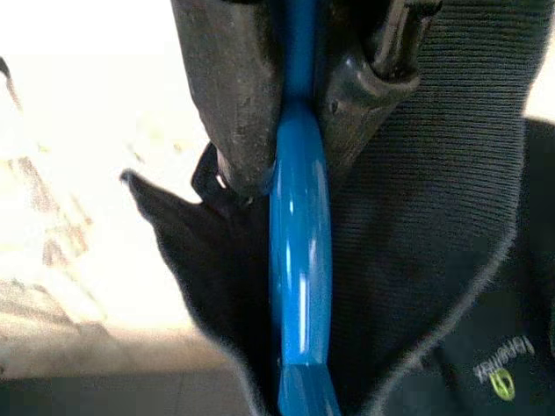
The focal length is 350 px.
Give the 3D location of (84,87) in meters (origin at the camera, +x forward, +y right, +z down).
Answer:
(0.775, -0.425, -0.266)

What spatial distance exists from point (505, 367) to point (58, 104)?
943 mm

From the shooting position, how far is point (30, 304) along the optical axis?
124.9 cm

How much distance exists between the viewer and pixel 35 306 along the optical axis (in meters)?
1.258

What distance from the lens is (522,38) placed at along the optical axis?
9.0 cm

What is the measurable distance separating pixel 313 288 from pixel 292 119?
0.102 ft

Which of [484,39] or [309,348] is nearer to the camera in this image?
[309,348]

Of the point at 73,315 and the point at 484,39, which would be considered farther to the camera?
the point at 73,315

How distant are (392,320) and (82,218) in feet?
3.568

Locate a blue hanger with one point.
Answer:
[299,252]

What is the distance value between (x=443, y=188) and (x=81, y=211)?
107.8cm

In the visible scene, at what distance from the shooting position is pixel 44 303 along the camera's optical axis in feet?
4.078

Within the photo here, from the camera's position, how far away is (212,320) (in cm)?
7.5

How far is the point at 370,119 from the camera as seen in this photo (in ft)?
0.207

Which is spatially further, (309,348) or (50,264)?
(50,264)

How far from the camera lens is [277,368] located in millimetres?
78

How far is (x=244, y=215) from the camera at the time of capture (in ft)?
0.328

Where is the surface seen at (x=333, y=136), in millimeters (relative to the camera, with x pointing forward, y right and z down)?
(65, 10, -13)
